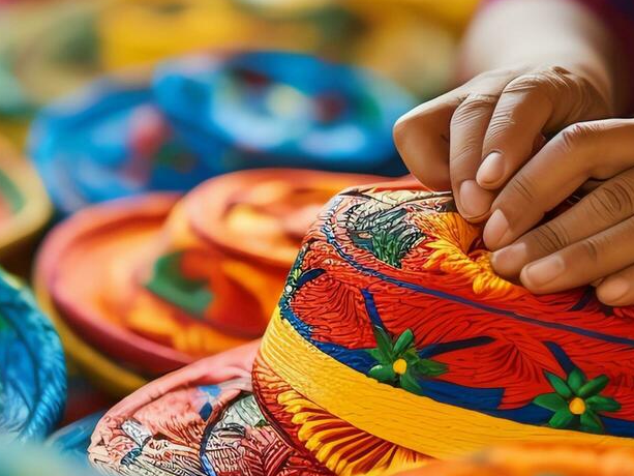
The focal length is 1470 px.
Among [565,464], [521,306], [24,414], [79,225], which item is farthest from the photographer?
[79,225]

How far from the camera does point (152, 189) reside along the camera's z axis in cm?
144

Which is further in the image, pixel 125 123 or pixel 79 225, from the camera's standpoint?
pixel 125 123

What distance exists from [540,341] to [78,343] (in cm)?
45

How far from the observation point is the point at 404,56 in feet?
6.15

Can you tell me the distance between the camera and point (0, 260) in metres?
1.27

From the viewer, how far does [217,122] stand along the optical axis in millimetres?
1434

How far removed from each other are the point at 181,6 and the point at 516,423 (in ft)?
4.02

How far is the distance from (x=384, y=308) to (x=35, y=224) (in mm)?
557

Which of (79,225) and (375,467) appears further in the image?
(79,225)

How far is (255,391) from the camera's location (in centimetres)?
93

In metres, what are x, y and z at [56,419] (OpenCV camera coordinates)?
(-0.18, 0.12, 1.00)

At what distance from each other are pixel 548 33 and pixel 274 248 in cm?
30

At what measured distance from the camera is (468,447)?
2.73ft

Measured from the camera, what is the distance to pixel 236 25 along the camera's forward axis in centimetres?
188

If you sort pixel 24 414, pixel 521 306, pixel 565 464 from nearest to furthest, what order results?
1. pixel 565 464
2. pixel 521 306
3. pixel 24 414

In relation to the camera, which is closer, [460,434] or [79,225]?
[460,434]

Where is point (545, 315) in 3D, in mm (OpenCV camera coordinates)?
(130, 44, 828)

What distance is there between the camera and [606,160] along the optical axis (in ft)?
2.88

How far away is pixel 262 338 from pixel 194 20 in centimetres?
98

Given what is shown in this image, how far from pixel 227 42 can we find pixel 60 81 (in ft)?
0.69

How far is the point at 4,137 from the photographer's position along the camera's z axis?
5.40ft

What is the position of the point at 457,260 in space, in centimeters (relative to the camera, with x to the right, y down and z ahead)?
(8, 1, 86)
